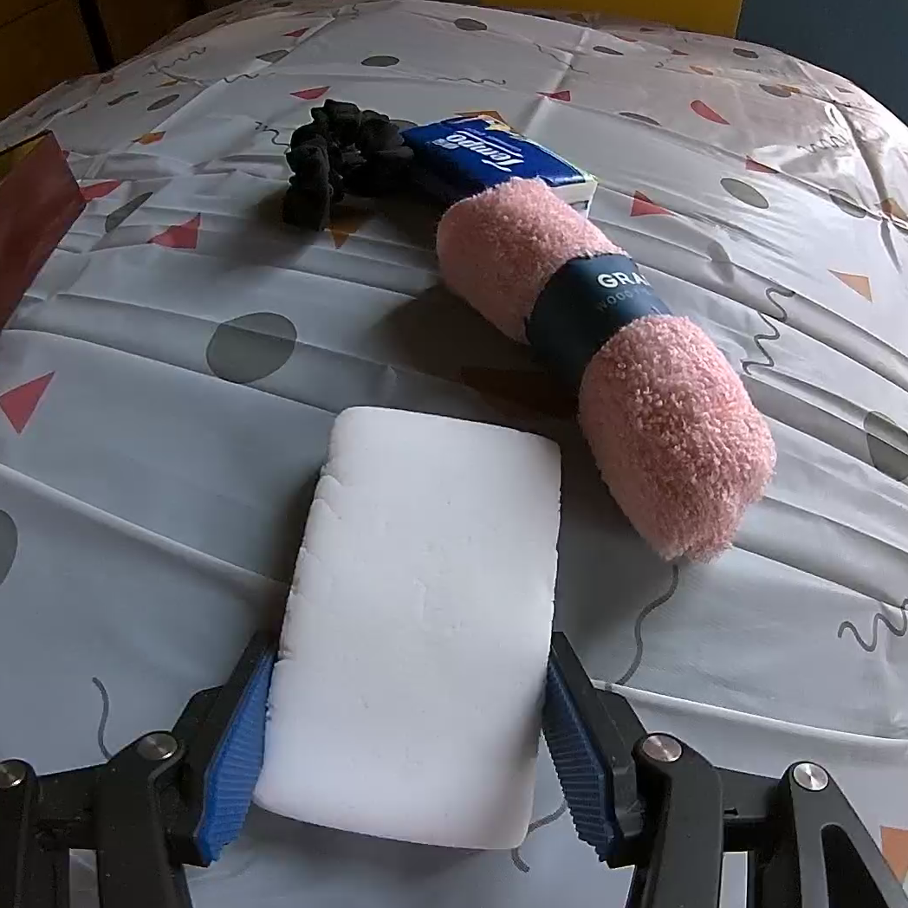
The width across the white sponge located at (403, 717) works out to 0.05 metres.
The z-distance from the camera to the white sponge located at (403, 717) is 0.10 metres.
